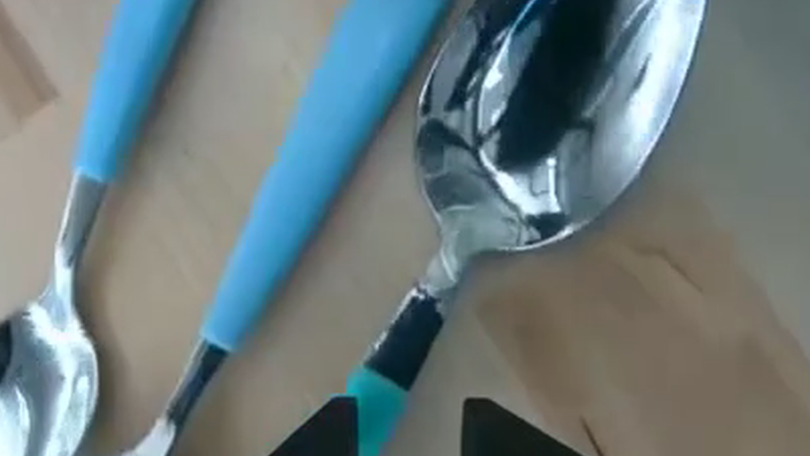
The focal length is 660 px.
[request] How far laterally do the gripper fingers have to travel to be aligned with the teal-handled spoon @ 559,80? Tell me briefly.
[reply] Around 0.022 meters to the right.
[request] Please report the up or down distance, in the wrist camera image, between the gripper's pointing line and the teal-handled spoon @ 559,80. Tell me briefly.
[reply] Should be 0.054 meters up.
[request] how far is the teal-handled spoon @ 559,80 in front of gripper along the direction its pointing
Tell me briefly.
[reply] Roughly 0.010 meters ahead of the tips.
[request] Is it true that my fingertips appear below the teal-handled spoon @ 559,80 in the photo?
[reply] Yes.
